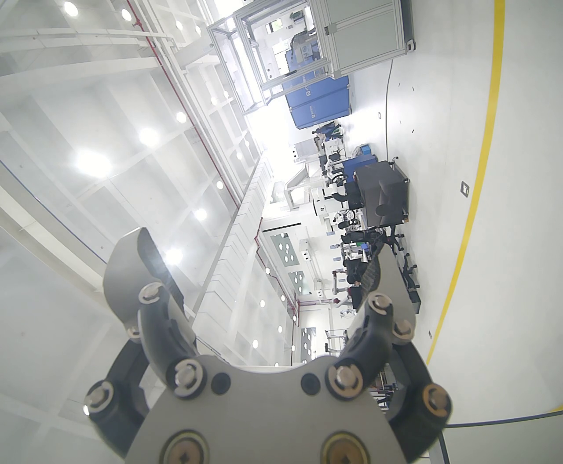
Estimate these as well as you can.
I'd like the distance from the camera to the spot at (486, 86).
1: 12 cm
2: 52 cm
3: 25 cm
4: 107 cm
4
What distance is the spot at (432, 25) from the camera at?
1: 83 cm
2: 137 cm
2
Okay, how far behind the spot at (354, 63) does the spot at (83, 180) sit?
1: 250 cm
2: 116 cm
2
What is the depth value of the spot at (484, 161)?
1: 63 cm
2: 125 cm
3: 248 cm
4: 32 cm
2
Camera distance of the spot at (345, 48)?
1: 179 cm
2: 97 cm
1
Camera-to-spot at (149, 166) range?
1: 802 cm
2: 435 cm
2
